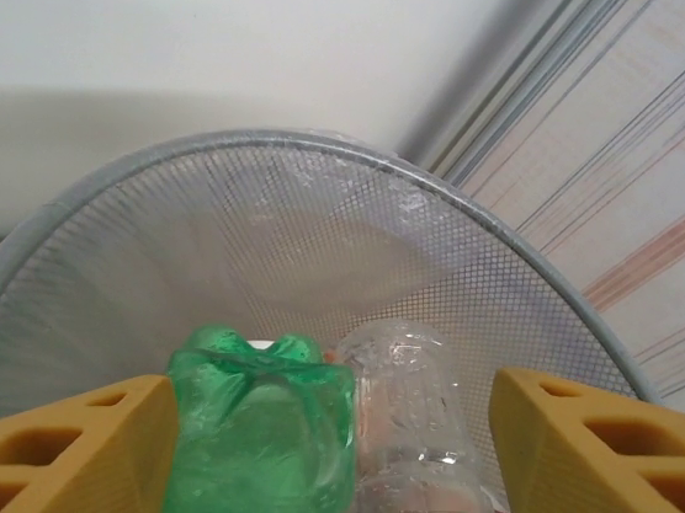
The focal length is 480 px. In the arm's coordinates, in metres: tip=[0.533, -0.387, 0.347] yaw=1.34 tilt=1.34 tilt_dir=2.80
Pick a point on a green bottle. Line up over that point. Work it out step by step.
Green bottle: at (265, 442)
Going straight down, the gripper lands at: (265, 458)
Offset right in the picture ≈ -0.001 m
Offset up in the picture ≈ 0.003 m
Picture right, in the arm's axes = (cos(yaw), sin(yaw)) = (cos(1.34), sin(1.34)) = (0.229, 0.973)
Picture up, in the arm's axes = (-sin(yaw), cos(yaw)) = (-0.973, 0.229)
Move = offset right · picture right + offset up · picture up = -0.001 · (0.229, 0.973) + 0.003 · (-0.973, 0.229) = (-0.003, 0.000) m
Goal = tip + move = (0.533, -0.387) + (-0.003, 0.000) = (0.530, -0.387) m
Length of the move = √((-0.003)² + 0.000²) = 0.003 m
Lined up before moving (within 0.02 m)? 0.003 < 0.02, so yes
